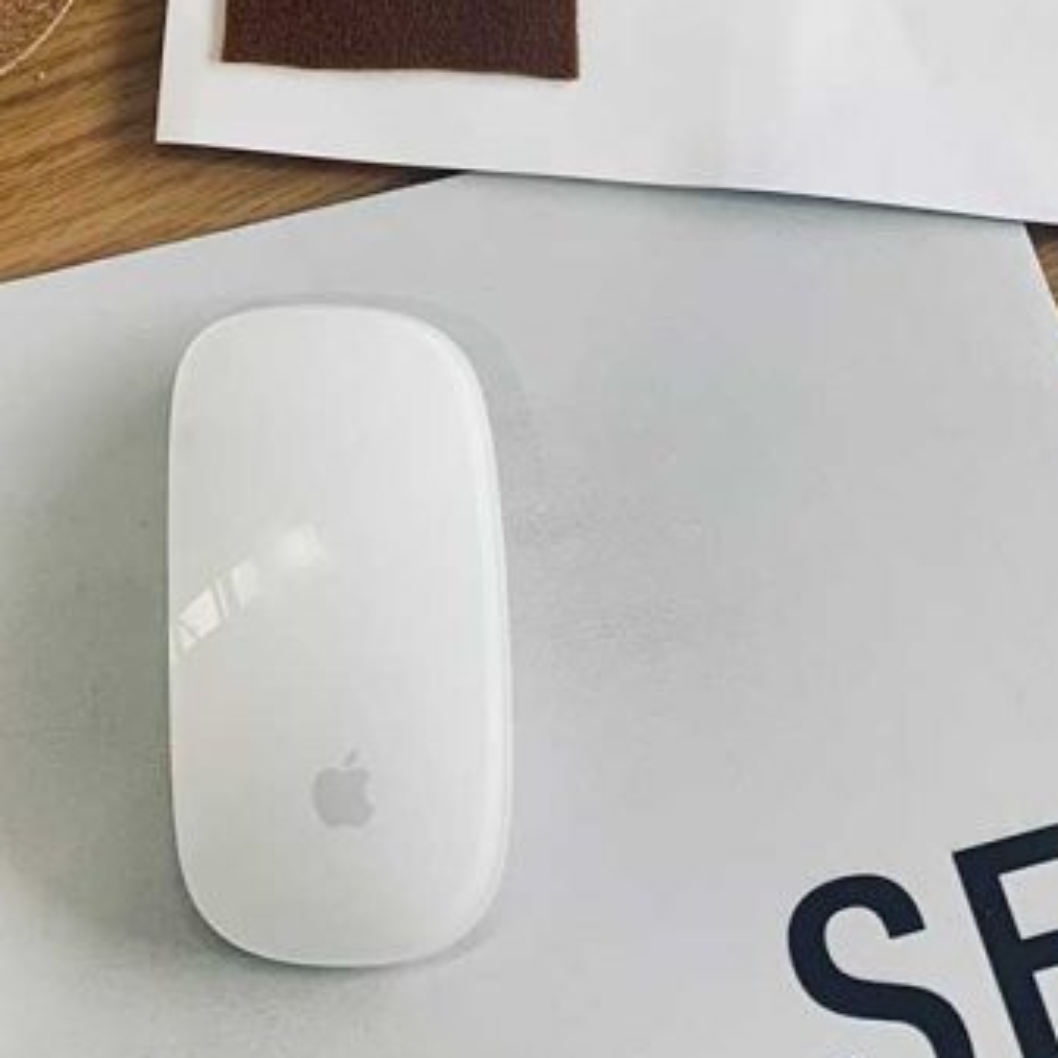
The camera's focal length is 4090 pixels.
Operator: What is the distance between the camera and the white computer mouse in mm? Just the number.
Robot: 673
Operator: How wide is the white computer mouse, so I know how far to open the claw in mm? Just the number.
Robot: 56
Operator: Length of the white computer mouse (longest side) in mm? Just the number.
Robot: 110
